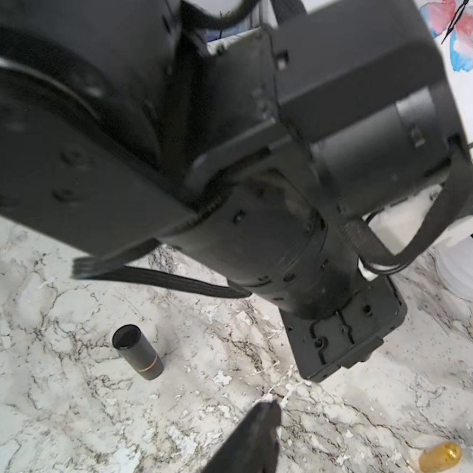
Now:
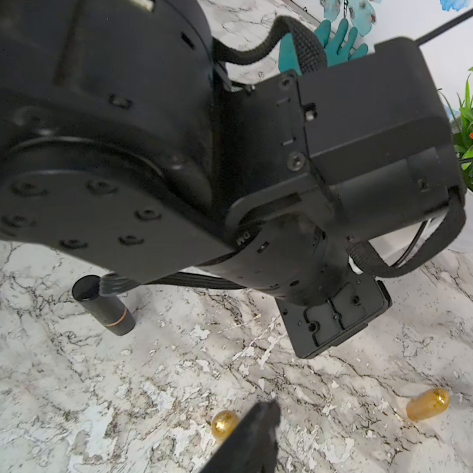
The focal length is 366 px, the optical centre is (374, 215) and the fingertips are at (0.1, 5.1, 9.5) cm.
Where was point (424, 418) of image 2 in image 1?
[436, 472]
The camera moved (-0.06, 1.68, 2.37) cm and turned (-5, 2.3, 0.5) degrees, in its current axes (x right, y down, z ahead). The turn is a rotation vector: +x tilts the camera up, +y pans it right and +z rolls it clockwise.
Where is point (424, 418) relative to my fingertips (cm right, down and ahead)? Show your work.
In image 1: (436, 472)
Lens distortion: small
Without the rotation = (436, 472) rotated by (5, -2.3, -0.5) degrees = (420, 425)
Parallax in y = 425 − 418 = 7 px, too small to triangulate
Depth by eye ≈ 31.8 cm
Right of the camera ≈ 4.4 cm
Down from the camera ≈ 16.5 cm
From the fingertips = (right, down, depth) − fingertips = (4.4, 16.5, 31.8) − (0.1, 5.1, 9.5) = (4.3, 11.4, 22.3) cm
Between the fingers? no
